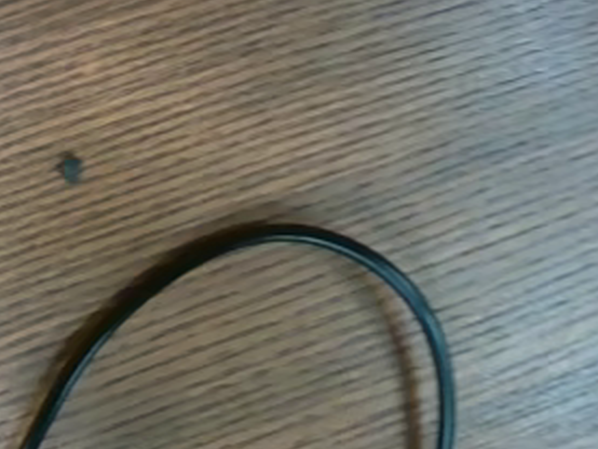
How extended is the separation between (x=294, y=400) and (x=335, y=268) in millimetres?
29

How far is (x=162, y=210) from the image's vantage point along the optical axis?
12.7cm

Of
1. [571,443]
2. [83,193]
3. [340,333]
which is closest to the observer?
[83,193]

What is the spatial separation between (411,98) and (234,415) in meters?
0.071

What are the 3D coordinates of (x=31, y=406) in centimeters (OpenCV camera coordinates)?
(-5.1, 3.5, 12.7)

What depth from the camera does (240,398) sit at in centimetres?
14.0

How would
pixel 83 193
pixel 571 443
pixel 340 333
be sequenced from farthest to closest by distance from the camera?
pixel 571 443 > pixel 340 333 > pixel 83 193

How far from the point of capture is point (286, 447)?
147 millimetres

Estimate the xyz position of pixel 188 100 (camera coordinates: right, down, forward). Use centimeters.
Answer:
(-2.0, -2.2, 12.4)

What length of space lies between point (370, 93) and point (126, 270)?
0.056 m

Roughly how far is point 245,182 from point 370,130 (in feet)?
0.084

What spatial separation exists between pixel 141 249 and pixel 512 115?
0.076m

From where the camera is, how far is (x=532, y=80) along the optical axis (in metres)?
0.144

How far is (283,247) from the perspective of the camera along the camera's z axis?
0.136 m

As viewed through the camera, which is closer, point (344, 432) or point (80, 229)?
point (80, 229)

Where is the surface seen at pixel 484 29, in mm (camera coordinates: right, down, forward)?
(34, -36, 139)

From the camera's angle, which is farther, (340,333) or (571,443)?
(571,443)

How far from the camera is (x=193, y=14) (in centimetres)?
12.1

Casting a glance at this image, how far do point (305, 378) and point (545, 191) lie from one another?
62 millimetres

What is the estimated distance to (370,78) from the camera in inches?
5.26

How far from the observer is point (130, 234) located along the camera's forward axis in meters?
0.126

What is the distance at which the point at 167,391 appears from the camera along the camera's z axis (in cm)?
13.5

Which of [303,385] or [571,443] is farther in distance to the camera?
[571,443]
